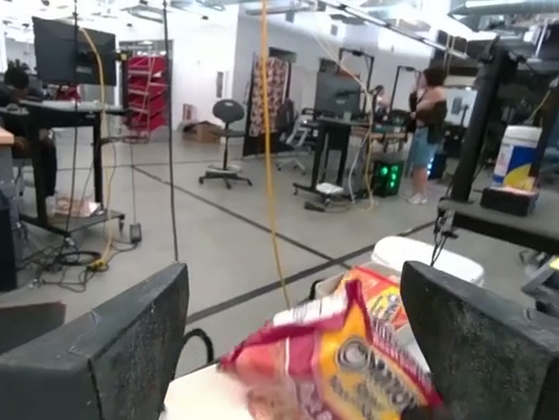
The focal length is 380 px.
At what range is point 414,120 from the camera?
457.4cm

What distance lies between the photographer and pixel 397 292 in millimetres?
606

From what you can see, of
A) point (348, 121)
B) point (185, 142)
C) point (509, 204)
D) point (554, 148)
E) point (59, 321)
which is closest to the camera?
point (554, 148)

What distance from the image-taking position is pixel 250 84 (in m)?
5.836

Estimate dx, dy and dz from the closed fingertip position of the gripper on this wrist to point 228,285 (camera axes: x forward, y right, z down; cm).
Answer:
(230.0, -33.4, 46.2)

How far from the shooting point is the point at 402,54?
5174 mm

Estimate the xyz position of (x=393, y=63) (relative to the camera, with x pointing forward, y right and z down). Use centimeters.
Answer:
(523.1, 155.9, -201.2)

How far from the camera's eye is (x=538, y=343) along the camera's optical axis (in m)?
0.063

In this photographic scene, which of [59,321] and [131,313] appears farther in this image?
[59,321]

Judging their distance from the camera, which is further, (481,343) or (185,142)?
(185,142)

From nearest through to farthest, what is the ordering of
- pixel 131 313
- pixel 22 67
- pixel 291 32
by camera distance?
pixel 131 313 < pixel 22 67 < pixel 291 32

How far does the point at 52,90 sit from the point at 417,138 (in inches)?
151.50

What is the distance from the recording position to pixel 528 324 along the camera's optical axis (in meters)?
0.069

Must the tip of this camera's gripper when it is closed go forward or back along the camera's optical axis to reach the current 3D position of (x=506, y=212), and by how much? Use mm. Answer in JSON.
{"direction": "forward", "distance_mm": 864}

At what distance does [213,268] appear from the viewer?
2596 mm

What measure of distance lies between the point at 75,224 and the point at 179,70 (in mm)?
4085

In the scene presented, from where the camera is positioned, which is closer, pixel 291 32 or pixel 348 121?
pixel 348 121

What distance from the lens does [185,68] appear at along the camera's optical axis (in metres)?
6.036

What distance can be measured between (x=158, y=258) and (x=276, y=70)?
395.1cm

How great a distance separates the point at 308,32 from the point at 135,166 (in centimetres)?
314.2

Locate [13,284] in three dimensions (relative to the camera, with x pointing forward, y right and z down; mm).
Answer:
(2067, -1504, 418)

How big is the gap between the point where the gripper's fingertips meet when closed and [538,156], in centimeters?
91.0

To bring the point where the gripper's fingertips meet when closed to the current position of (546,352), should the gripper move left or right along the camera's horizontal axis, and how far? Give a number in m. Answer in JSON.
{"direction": "right", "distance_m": 0.036}

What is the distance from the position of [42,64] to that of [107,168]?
2.105 meters

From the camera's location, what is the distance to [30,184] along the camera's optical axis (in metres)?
2.749

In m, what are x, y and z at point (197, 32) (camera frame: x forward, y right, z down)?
(5.866, -1.288, -2.778)

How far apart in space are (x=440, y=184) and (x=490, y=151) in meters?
4.554
